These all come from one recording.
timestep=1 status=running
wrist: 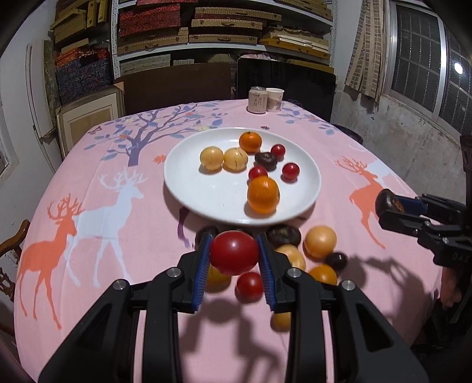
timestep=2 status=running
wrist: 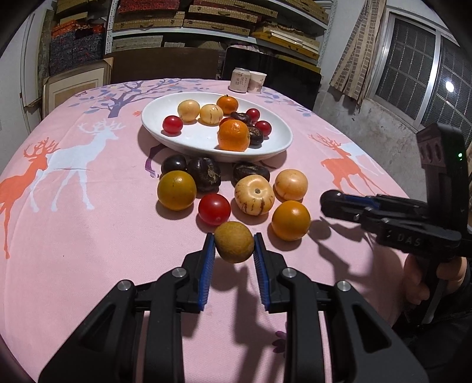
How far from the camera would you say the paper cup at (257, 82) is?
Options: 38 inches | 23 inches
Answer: 23 inches
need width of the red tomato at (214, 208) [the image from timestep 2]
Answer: 1 inch
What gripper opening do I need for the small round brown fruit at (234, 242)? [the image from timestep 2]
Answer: 1 inch
